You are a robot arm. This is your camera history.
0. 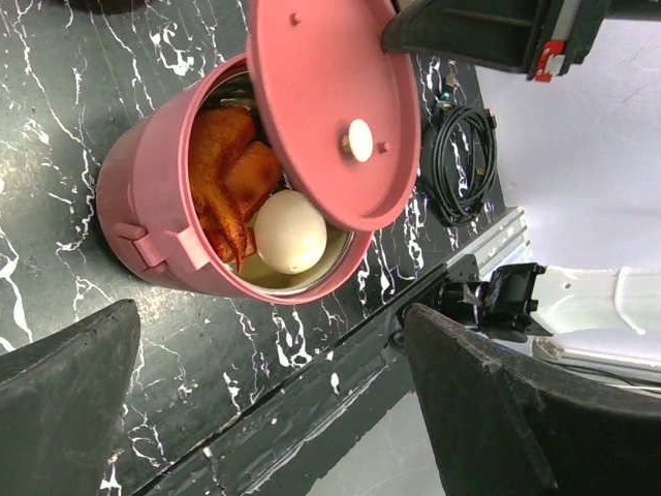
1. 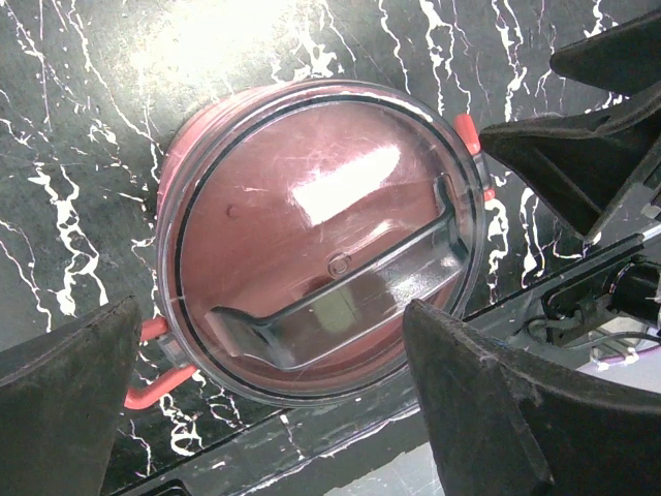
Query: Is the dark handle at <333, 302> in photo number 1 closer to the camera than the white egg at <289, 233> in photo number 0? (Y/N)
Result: Y
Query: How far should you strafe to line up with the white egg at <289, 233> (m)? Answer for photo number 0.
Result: Right 0.010 m
